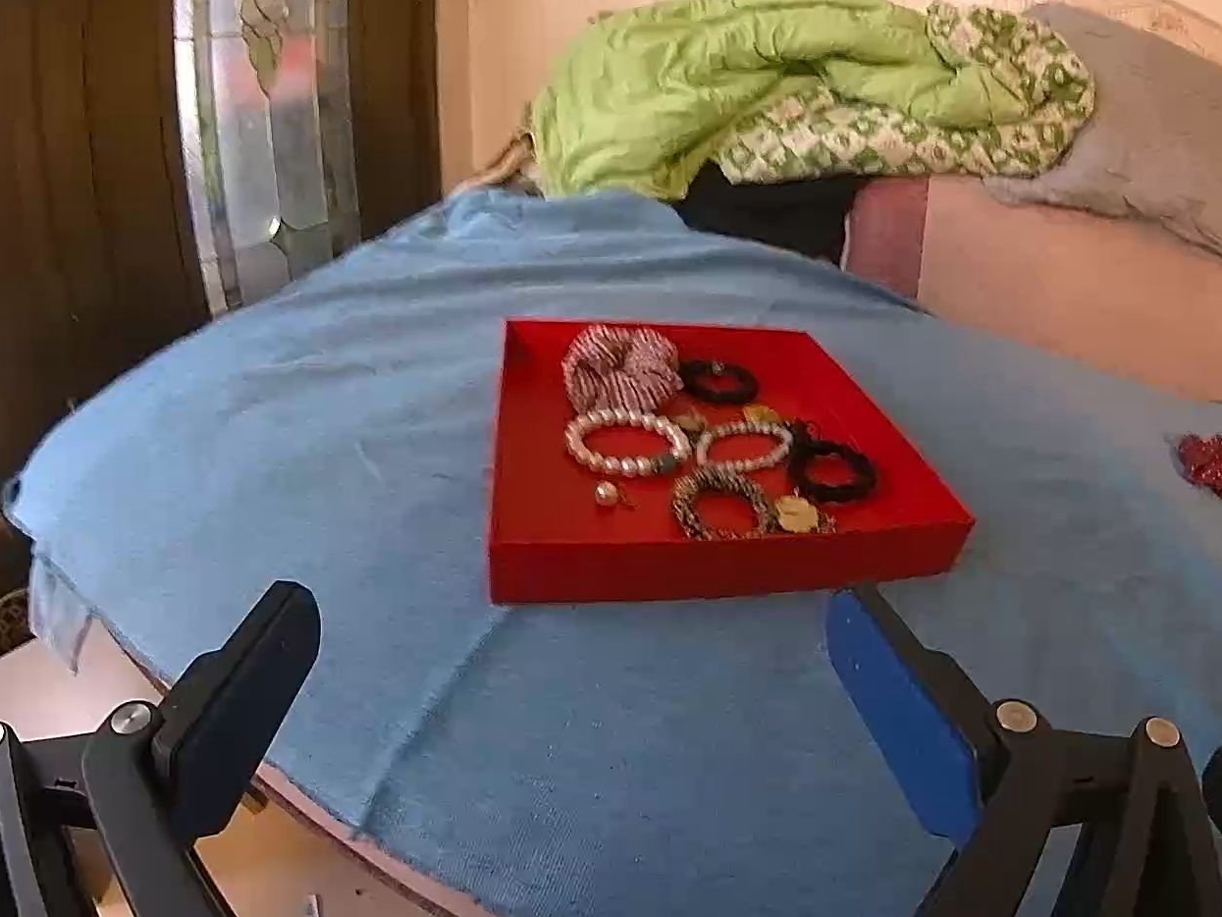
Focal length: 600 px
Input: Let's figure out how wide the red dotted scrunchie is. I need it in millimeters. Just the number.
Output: 75
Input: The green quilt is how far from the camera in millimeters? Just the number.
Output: 730
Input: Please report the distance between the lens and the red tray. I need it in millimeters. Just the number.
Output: 233
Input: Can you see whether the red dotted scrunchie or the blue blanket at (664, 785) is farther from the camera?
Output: red dotted scrunchie
